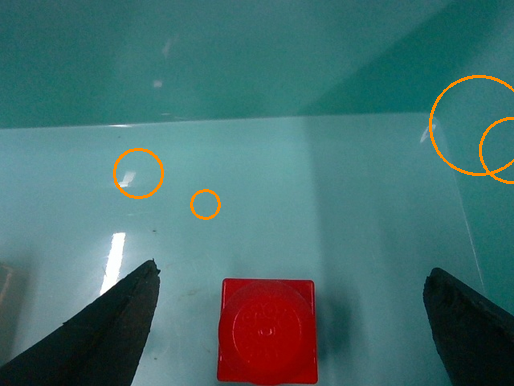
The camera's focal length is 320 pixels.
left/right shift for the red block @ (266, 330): left 0.7 cm
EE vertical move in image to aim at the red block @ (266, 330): down
